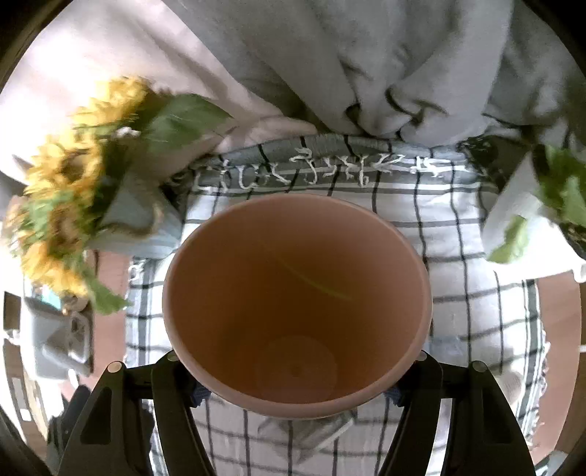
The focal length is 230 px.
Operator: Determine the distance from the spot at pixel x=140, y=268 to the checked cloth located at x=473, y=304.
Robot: 20.7 in
